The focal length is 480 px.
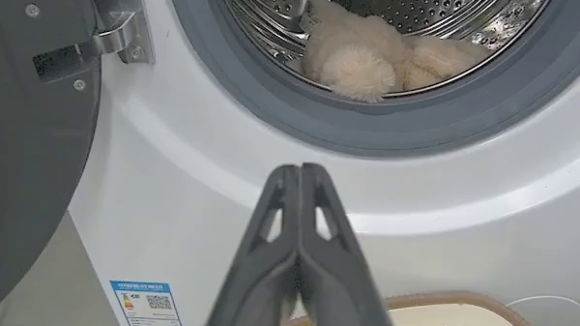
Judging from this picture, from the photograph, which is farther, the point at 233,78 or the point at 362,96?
the point at 362,96

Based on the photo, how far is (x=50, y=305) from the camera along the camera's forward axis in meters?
0.71

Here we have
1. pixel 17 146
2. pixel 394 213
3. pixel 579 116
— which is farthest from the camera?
pixel 394 213

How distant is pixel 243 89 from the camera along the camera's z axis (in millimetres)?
400

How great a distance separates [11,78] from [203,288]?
1.056 feet

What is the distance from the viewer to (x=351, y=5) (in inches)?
28.64

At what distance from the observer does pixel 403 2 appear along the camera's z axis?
72.1 centimetres

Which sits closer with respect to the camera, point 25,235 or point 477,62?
point 25,235

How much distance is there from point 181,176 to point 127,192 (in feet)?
0.20

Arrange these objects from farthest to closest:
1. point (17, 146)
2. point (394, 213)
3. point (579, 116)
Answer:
point (394, 213) → point (579, 116) → point (17, 146)

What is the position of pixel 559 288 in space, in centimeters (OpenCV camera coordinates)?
(29.0, 13.6, 49.5)

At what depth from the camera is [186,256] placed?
1.685 feet

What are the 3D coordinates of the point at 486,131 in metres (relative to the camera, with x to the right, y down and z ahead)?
(0.172, -0.028, 0.405)

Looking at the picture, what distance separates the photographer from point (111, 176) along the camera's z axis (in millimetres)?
449

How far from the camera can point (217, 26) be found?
0.37m

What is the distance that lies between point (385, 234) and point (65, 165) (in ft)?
0.95

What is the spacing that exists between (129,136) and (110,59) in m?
0.07

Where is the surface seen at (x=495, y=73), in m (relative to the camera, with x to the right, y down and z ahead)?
(0.191, -0.083, 0.428)

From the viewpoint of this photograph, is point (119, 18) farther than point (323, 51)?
No

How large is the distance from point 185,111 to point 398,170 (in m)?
0.20

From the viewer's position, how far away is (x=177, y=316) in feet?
1.93

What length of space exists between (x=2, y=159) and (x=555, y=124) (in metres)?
0.43

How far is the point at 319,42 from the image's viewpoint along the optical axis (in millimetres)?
535
